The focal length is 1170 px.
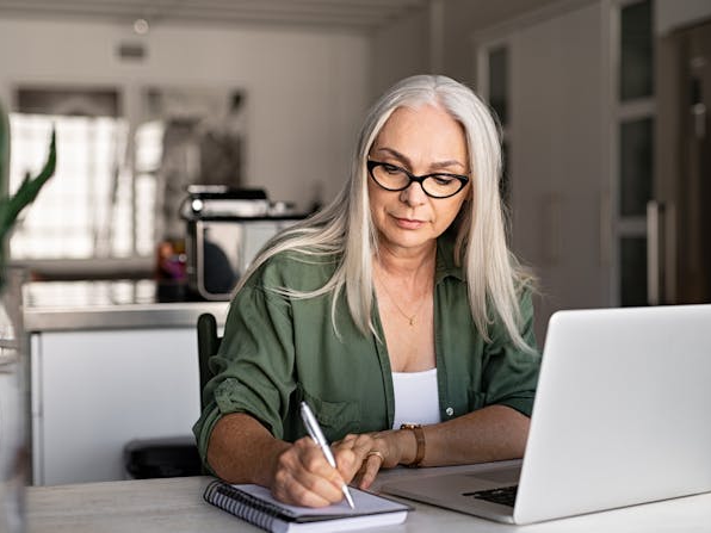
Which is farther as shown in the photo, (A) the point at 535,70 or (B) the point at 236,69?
(B) the point at 236,69

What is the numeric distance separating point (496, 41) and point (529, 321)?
5141 mm

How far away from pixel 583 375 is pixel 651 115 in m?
4.41

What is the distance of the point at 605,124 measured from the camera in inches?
228

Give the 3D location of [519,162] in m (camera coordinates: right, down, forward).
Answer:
(0.94, -0.60, 6.73)

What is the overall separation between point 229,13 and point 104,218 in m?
1.93

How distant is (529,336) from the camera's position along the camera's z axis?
6.52 ft

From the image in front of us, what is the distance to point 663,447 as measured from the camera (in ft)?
4.45

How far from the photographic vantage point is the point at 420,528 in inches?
48.5

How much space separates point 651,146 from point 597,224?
592mm

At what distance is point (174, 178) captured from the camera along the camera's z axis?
9.49 metres

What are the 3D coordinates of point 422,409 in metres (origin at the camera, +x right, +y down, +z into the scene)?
(0.11, 0.23, 1.90)

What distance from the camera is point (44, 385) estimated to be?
2.91 m

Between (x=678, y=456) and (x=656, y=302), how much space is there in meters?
3.70

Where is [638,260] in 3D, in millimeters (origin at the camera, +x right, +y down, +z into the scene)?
(1315, -28, 5439)

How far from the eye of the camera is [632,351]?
4.10 feet

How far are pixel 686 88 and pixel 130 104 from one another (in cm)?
563

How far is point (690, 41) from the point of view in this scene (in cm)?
471

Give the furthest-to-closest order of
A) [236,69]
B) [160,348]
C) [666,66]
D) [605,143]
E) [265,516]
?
[236,69], [605,143], [666,66], [160,348], [265,516]

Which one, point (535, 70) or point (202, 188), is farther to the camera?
point (535, 70)

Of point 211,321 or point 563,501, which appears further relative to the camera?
point 211,321

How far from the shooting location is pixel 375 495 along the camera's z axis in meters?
1.34

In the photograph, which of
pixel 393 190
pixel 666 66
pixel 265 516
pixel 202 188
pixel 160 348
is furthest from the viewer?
pixel 666 66
